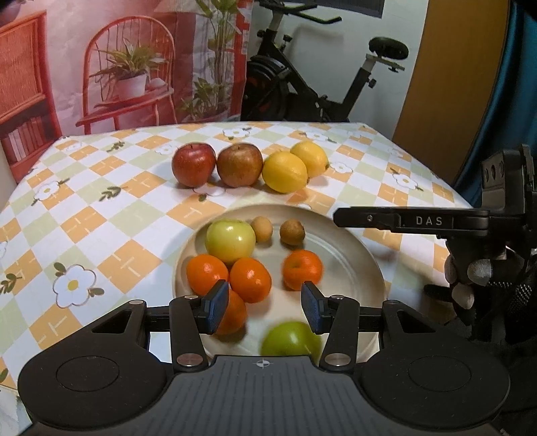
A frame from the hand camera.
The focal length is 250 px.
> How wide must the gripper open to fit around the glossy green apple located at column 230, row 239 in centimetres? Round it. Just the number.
5
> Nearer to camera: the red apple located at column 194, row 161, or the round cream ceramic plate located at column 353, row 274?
round cream ceramic plate
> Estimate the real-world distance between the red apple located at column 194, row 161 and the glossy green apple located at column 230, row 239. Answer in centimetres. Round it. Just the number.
14
